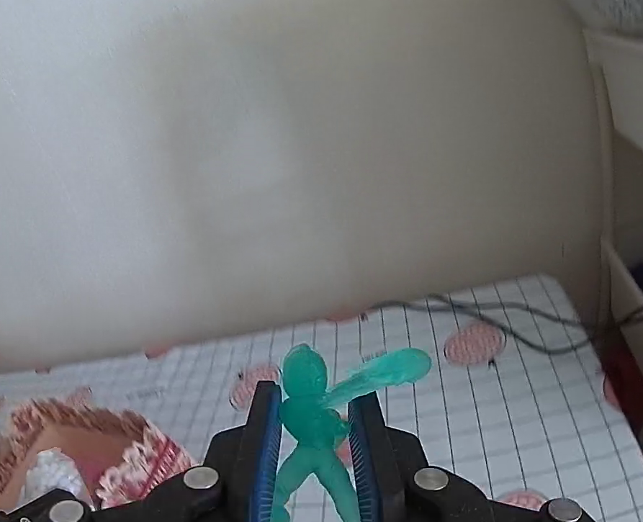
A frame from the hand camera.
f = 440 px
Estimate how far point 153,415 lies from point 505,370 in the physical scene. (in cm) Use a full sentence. A straight line from point 505,370 to point 153,415 would be 42.6 cm long.
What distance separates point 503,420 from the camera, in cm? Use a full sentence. The range from the camera to point 503,420 is 36.6 cm.
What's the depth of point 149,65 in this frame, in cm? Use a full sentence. Measured from the camera, point 149,65 is 46.9 cm away.
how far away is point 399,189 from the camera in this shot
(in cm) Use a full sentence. The distance between the lens and point 399,189 is 52.4 cm.
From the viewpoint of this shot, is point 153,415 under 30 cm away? no
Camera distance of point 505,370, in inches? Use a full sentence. Along the camera's viewing axis, point 505,370 is 16.3 in out.
